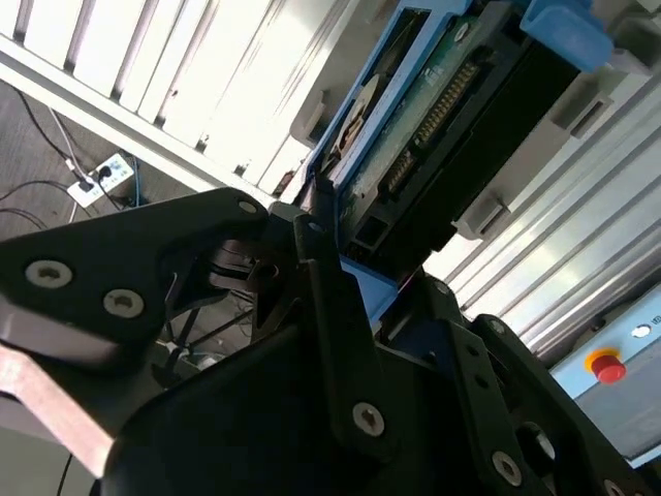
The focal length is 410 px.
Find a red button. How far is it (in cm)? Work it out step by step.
Pixel: (609, 369)
Edge pixels: (601, 356), (617, 380)
Span in pixels = sqrt((617 - 601)^2 + (380 - 356)^2) = 29 px
Physical span: about 2.9 cm
Depth = focal length * physical span / span in pixels = 410 * 2.9 / 29 = 41.0 cm
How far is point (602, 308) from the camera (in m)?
0.446
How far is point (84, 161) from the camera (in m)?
1.258
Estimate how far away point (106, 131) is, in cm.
36.0
